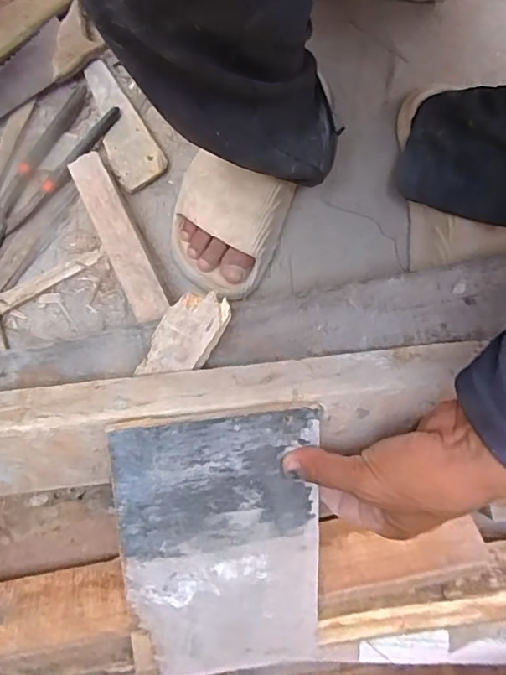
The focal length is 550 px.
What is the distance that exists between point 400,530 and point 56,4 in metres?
0.640

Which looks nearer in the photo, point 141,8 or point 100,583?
point 141,8

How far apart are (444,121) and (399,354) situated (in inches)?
10.82

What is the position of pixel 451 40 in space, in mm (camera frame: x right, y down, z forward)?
(245, -373, 649)

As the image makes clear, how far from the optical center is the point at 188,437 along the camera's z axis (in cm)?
39.6

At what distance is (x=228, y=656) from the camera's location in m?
0.526

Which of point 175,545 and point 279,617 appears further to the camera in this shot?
point 279,617

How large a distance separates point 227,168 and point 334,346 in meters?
0.218

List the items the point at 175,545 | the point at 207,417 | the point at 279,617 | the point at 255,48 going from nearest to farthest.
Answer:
the point at 255,48
the point at 207,417
the point at 175,545
the point at 279,617

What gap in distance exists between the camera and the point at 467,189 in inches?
21.27

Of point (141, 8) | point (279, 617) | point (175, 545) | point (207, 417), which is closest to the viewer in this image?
point (141, 8)

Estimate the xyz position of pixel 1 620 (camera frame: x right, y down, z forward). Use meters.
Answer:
(-0.214, 0.225, 0.490)

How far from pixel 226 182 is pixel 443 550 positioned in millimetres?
388

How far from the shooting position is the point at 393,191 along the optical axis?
0.645 metres

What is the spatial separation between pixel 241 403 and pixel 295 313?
0.353 feet

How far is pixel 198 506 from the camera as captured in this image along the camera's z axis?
42.9 centimetres

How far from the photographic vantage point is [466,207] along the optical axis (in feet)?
1.780

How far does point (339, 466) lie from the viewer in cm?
39.1

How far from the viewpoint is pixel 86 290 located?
1.988 ft

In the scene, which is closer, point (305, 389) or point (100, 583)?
point (305, 389)

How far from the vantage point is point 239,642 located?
518 mm

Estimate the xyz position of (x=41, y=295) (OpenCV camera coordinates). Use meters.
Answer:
(-0.244, -0.052, 0.602)

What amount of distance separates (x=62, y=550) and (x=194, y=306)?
0.277 meters
